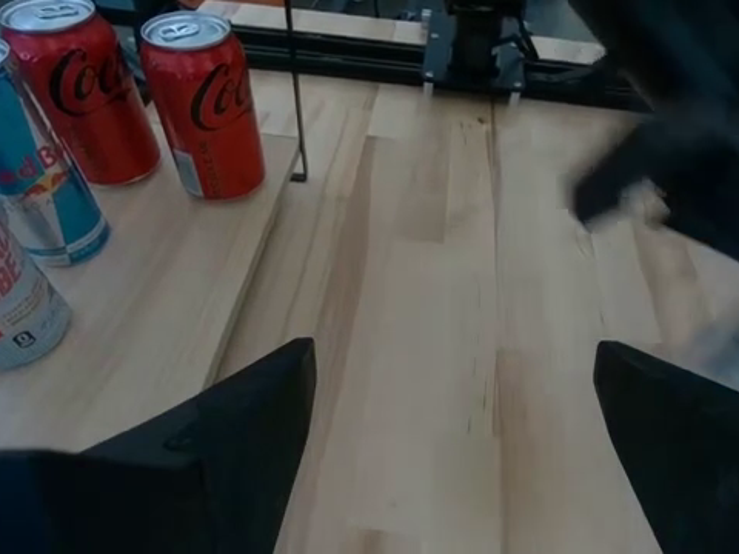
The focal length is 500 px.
After flipping this image so top swaps with bottom, is the red can located at (70,62) on the left or right?
left
Suppose you trimmed away the right half of the picture. Would most of the red can located at (70,62) remain?
yes
